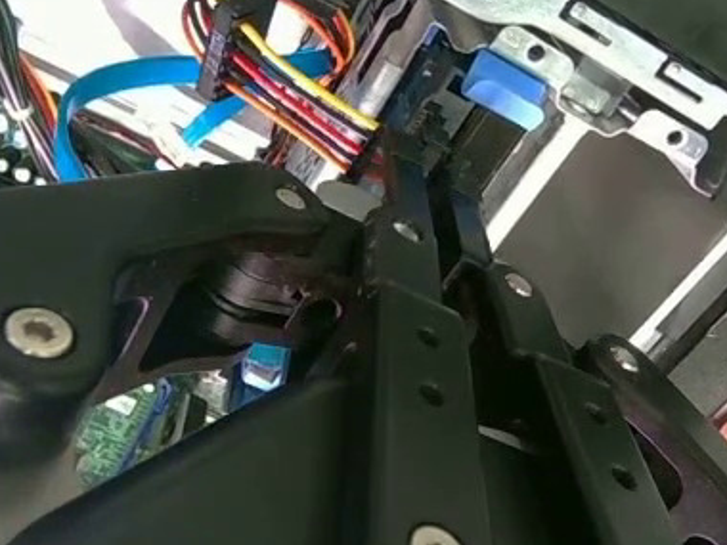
The spot at pixel x=710, y=335 sits deeper in the scene than the spot at pixel x=649, y=463, by 2.2 inches.
Relative to the camera, the spot at pixel x=366, y=224 sits at a depth of 4.7 inches.
The actual distance between the spot at pixel x=219, y=197 and the spot at pixel x=649, y=463 is close to 2.8 inches.
